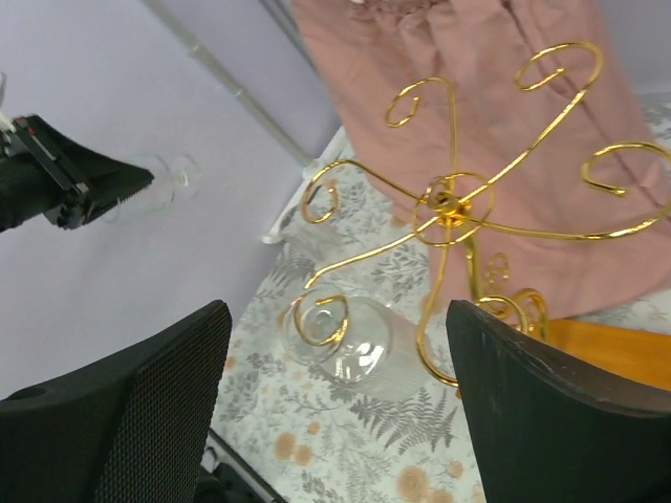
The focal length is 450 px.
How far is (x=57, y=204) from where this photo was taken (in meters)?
0.430

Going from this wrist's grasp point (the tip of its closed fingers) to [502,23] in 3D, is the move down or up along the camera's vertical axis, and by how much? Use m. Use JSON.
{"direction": "up", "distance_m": 0.195}

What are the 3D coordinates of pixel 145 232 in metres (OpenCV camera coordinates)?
(-0.326, -0.033, 0.777)

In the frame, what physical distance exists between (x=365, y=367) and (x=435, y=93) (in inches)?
12.88

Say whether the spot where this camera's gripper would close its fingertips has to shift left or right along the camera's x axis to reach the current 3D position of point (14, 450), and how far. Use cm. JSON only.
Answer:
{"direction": "left", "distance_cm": 3.9}

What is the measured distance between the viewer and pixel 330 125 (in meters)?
1.001

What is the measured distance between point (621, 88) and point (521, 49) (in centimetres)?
8.2

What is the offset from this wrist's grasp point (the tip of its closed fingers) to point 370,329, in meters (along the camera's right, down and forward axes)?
(0.024, 0.035, 0.170)

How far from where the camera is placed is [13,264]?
660 millimetres

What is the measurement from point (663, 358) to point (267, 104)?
74.8 cm

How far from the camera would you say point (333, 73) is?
0.650 metres

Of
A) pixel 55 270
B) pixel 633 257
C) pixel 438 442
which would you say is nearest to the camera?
pixel 633 257

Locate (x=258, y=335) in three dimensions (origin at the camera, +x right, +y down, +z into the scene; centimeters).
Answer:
(-14.1, 15.4, 82.9)

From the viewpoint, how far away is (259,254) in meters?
0.940

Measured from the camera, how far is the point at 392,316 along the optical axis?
337 mm

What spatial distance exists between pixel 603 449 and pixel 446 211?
0.775 ft

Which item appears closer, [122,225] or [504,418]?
[504,418]

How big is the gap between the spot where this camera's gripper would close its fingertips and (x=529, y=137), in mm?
332

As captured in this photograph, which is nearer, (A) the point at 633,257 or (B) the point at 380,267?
(A) the point at 633,257

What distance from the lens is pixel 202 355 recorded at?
0.121 meters

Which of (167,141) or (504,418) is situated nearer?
(504,418)

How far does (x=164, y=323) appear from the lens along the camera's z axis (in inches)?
32.71

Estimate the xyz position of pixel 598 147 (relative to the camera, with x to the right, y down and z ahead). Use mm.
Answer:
(215, -86, 368)

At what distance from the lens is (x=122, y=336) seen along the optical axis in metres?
0.785

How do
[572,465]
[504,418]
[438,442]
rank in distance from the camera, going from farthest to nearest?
[438,442], [504,418], [572,465]

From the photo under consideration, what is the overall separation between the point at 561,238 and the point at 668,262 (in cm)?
10.4

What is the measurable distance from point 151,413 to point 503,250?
541 mm
